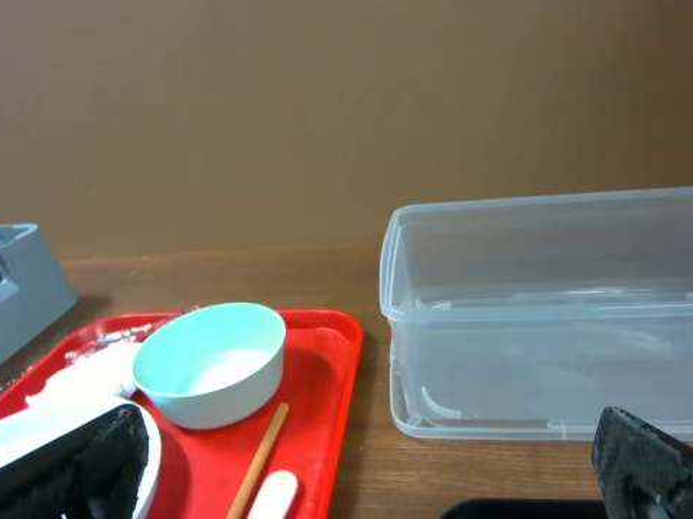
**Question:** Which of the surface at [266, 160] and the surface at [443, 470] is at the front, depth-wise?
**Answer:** The surface at [443, 470].

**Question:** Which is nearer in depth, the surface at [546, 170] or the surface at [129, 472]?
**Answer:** The surface at [129, 472].

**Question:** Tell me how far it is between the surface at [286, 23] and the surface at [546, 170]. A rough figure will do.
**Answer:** 344 mm.

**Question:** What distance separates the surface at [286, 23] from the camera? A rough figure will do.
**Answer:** 520 mm.

